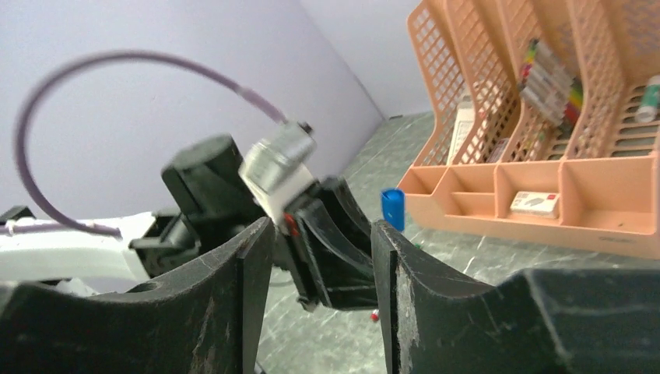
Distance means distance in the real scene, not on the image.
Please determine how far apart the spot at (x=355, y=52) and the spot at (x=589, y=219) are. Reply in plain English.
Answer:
Straight-line distance, the spot at (x=355, y=52) to the spot at (x=589, y=219): 71.0 centimeters.
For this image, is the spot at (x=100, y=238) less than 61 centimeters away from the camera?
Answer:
yes
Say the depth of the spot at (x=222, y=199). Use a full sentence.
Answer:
In this image, the depth of the spot at (x=222, y=199) is roughly 29.6 centimeters.
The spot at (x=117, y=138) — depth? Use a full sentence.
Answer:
From the look of it, the spot at (x=117, y=138) is 68.6 centimeters from the camera.
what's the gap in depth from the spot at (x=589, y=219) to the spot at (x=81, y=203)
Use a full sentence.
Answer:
Along the optical axis, the spot at (x=81, y=203) is offset behind the spot at (x=589, y=219) by 24.2 centimeters.
